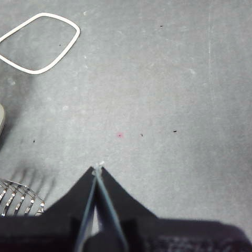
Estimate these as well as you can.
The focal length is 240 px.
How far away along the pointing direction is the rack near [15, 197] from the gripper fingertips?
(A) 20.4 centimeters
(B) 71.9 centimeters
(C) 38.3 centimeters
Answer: A
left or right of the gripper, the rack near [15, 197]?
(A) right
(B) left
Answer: B
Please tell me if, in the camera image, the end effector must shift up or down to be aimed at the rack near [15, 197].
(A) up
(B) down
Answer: B
